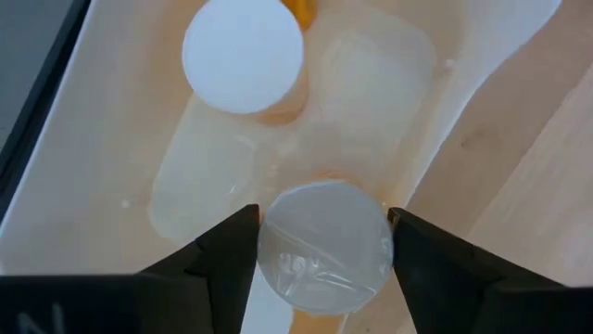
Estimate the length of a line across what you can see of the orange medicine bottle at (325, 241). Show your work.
Real size ≈ 4.3 cm
Endpoints: (325, 183), (325, 314)
Size in pixels = 314 - 183 = 131 px
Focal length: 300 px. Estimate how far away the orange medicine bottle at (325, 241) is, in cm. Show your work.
Depth = focal length · real size / size in pixels = 300 · 4.3 / 131 = 9.8 cm
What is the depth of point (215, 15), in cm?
10.6
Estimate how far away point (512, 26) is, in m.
0.161
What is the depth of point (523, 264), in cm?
16.9
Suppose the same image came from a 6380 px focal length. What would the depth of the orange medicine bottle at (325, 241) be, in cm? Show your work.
Depth = focal length · real size / size in pixels = 6380 · 4.3 / 131 = 209.4 cm
